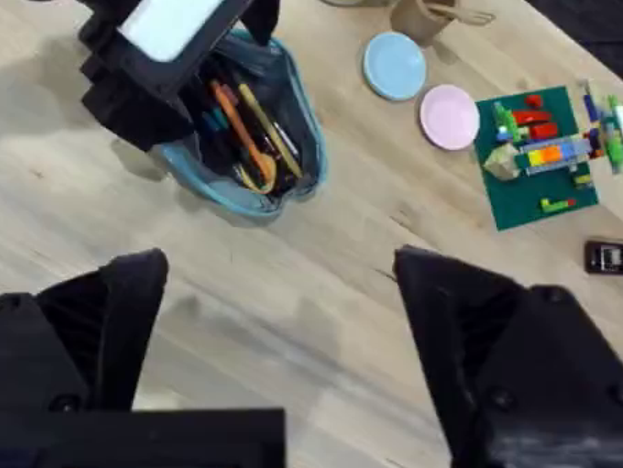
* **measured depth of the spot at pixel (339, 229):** 56.0 cm
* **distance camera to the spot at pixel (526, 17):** 67.6 cm
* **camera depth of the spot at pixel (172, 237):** 50.0 cm
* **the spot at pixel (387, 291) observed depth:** 57.1 cm
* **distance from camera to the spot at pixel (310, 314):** 54.0 cm
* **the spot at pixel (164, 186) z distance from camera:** 50.2 cm
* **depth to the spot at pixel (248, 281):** 52.1 cm
